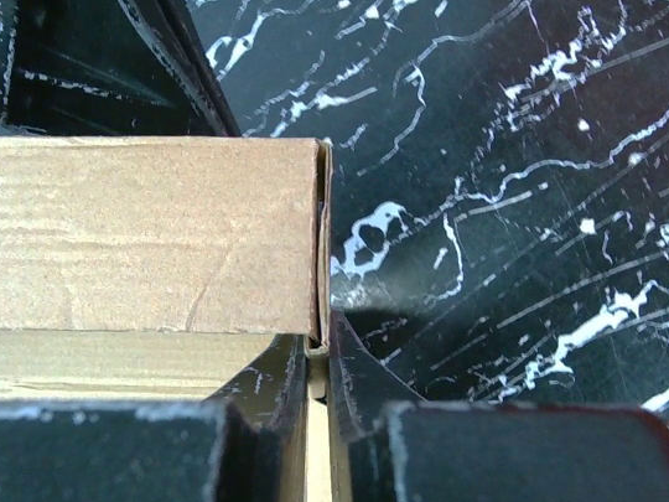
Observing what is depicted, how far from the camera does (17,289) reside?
10.2 centimetres

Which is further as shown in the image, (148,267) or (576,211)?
(576,211)

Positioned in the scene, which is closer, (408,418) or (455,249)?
(408,418)

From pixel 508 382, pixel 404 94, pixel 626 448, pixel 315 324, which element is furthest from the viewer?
pixel 404 94

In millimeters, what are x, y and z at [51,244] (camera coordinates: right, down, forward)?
(-63, -1, 106)

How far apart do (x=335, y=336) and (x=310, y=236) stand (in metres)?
0.028

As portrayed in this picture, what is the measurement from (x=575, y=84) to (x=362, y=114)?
105mm

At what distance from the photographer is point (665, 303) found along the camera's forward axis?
195 millimetres

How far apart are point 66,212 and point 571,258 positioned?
19.4cm

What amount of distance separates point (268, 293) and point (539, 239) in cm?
15.6

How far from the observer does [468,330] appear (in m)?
0.218

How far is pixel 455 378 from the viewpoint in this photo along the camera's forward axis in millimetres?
214

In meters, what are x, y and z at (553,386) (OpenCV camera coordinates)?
(0.091, 0.056, 0.201)

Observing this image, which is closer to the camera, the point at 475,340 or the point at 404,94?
the point at 475,340

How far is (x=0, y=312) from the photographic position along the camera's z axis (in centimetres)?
10.0

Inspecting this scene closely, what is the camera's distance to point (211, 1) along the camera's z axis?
0.329m

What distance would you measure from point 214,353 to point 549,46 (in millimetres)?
213

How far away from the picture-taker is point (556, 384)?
0.200 meters

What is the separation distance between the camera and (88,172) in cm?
11.2

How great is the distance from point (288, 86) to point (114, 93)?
0.147 meters

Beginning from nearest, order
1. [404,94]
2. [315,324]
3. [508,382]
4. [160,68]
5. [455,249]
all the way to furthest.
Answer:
[315,324] → [160,68] → [508,382] → [455,249] → [404,94]

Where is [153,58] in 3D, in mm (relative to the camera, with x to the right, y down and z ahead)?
(-56, -59, 149)

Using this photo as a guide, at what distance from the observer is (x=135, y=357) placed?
0.570ft
